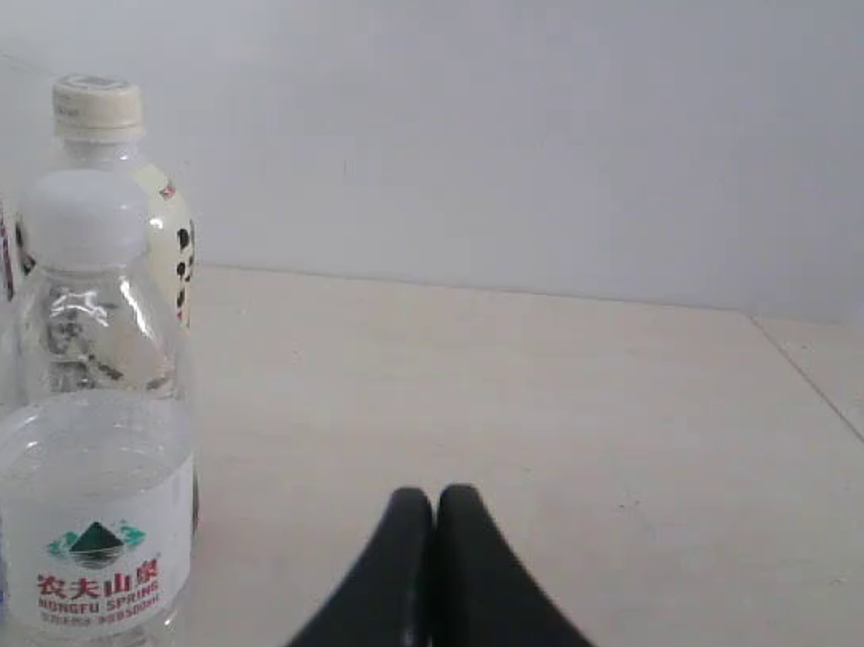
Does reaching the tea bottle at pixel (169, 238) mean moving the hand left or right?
left
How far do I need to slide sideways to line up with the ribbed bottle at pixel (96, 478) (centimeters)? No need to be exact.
left 10
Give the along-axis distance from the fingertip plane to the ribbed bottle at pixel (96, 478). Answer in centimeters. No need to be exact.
11
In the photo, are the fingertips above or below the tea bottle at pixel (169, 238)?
Below.
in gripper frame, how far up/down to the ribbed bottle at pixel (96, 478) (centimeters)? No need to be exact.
down 5
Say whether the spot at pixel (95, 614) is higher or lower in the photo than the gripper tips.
Lower.
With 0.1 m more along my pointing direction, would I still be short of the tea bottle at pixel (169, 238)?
Yes.
